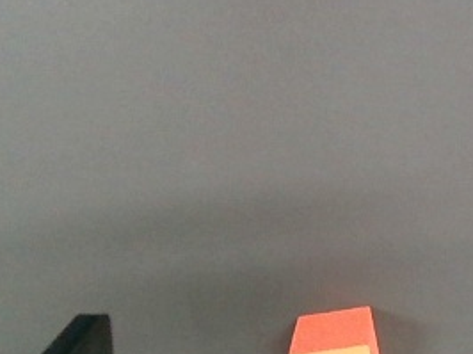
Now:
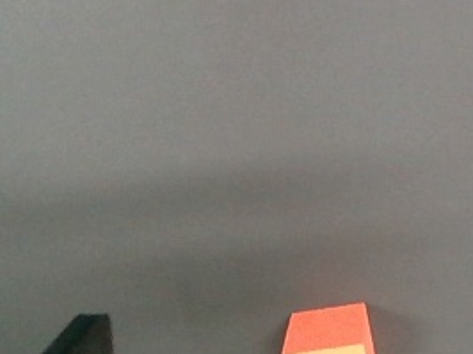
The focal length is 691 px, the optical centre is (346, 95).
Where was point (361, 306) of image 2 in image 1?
[367, 310]
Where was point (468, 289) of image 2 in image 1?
[471, 292]
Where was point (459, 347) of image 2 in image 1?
[463, 350]
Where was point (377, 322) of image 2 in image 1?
[382, 325]
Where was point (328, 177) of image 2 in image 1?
[334, 182]
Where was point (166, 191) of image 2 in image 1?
[177, 196]
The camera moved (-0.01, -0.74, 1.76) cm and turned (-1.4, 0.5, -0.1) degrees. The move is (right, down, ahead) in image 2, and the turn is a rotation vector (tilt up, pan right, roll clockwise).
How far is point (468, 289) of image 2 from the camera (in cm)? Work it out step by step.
Same point in image 1: (471, 292)
Lens distortion: small
Corrected for the turn = (471, 292) rotated by (1.4, -0.5, 0.1) degrees = (464, 274)
Parallax in y = 274 - 289 = -15 px
Pixels from centre = 274 - 95 = 179 px
Depth = (focal length * move down - pixels from centre * move ahead) / parallax = (691 * (-0.74) - 179 * 1.76) / (-15) = (-511.34 - 315.04) / (-15) = -826.38 / (-15) = 55.1 cm
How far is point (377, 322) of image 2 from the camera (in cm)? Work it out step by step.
Same point in image 1: (382, 325)
Lens distortion: small
Corrected for the turn = (382, 325) rotated by (1.4, -0.5, 0.1) degrees = (375, 306)
Parallax in y = 306 - 322 = -16 px
Pixels from centre = 306 - 95 = 211 px
Depth = (focal length * move down - pixels from centre * move ahead) / parallax = (691 * (-0.74) - 211 * 1.76) / (-16) = (-511.34 - 371.36) / (-16) = -882.7 / (-16) = 55.2 cm
